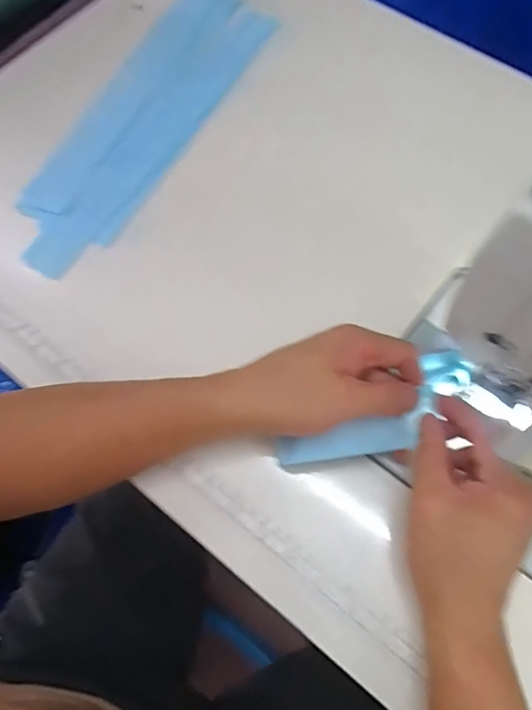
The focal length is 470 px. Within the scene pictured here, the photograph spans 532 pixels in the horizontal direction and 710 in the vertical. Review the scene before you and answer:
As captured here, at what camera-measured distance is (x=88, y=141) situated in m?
0.471

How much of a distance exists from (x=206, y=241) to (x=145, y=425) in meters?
0.237

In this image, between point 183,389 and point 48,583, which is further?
point 48,583

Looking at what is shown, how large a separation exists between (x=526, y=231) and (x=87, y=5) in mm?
607

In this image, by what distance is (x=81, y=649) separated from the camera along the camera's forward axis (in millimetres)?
462

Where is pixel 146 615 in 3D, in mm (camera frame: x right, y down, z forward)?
(-118, 265, 486)

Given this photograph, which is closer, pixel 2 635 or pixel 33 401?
pixel 33 401

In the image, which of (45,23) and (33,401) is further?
(45,23)

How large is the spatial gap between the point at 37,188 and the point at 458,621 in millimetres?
472

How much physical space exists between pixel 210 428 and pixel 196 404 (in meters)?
0.018

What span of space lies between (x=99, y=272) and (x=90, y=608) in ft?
1.078

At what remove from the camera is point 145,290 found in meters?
0.508

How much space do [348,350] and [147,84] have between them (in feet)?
1.182

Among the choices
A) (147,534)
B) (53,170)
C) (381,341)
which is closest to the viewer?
(381,341)

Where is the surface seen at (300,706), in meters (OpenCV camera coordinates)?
(0.036, 0.352, 0.458)

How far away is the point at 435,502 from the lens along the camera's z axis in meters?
0.265

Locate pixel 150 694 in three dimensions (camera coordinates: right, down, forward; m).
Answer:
(-0.111, 0.337, 0.471)

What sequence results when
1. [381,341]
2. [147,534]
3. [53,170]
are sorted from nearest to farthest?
[381,341]
[53,170]
[147,534]

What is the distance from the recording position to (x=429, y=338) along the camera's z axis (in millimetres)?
382

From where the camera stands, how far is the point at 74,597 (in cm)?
48.0

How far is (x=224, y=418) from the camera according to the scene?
30.7 cm

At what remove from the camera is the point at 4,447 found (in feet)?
1.021

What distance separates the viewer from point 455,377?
0.338 metres
